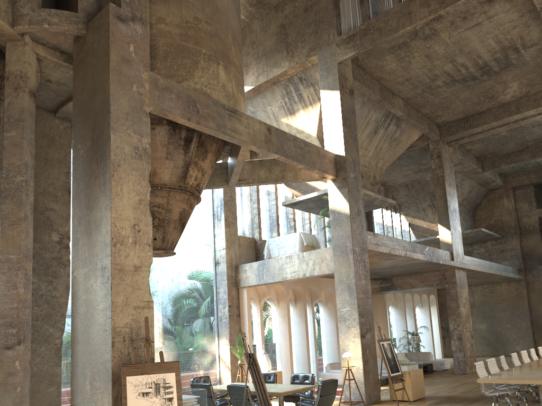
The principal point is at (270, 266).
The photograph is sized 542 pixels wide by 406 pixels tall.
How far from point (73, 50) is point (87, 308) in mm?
4006

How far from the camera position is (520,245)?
78.9 feet

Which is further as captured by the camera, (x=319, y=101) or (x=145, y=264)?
(x=319, y=101)

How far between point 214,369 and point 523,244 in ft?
117

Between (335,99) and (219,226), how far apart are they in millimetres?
5310

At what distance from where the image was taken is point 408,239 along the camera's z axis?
24727 millimetres

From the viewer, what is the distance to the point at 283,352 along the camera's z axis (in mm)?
15951

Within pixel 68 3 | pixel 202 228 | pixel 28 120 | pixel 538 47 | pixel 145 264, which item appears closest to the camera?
pixel 145 264

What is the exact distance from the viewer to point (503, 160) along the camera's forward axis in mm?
21329

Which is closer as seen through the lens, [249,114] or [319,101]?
[319,101]

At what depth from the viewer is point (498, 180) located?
2380 centimetres

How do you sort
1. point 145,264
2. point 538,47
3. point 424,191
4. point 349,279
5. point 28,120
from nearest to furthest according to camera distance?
point 145,264 → point 28,120 → point 349,279 → point 538,47 → point 424,191

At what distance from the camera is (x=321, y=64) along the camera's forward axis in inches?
497

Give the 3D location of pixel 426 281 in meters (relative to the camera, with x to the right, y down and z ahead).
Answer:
(5.93, 0.60, 17.76)

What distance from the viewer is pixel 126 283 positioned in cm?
603

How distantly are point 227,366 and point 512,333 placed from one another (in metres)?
16.9

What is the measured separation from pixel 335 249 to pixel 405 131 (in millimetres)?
7770

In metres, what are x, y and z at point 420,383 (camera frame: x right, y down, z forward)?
(3.73, 2.94, 11.60)

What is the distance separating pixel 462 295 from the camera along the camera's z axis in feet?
56.6

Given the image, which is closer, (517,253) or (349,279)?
(349,279)

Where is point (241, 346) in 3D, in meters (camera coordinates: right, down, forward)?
(-0.87, 2.40, 13.84)

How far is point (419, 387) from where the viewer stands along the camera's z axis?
11531 millimetres

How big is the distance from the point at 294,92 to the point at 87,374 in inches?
427
